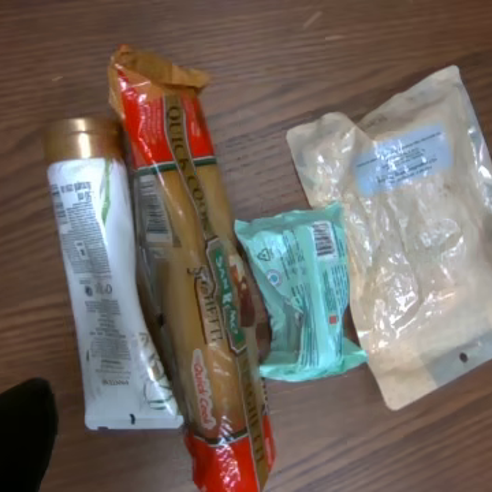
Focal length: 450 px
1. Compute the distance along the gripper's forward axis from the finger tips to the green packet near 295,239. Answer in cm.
22.1
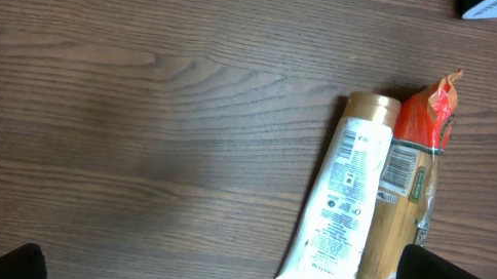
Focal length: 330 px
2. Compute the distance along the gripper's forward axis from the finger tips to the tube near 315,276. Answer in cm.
16.8
